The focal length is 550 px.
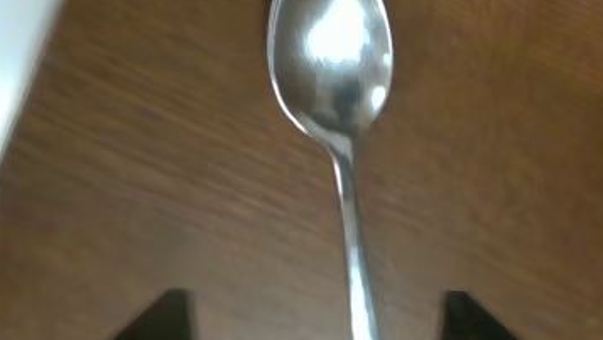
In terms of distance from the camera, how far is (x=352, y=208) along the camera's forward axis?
0.659ft

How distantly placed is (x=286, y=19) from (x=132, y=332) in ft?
0.425

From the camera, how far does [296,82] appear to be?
0.188 meters

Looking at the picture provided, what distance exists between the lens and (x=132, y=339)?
0.076 m

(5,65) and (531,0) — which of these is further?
(531,0)

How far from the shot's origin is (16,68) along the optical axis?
0.134 m

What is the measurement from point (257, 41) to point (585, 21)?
0.122 m

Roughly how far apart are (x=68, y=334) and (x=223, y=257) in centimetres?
6.1

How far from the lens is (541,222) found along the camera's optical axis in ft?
0.687

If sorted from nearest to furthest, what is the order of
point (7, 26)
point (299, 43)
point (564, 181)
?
1. point (7, 26)
2. point (299, 43)
3. point (564, 181)

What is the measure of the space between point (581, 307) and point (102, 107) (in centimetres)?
19.6

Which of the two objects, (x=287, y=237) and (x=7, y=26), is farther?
(x=287, y=237)

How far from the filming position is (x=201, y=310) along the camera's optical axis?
20.3cm

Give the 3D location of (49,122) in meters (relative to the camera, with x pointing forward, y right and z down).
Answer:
(0.184, -0.085, -0.016)

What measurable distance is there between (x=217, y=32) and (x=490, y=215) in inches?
4.74

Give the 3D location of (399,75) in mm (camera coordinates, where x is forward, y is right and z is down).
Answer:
(193, 35, -34)

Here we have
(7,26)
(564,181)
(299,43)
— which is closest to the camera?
(7,26)

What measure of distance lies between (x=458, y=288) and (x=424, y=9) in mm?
105

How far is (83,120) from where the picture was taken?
0.185 m

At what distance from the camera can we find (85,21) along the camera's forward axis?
0.587ft

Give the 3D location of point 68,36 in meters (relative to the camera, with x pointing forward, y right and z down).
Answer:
(0.179, -0.077, -0.044)

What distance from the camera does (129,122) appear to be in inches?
7.35

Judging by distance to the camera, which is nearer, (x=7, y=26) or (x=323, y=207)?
(x=7, y=26)
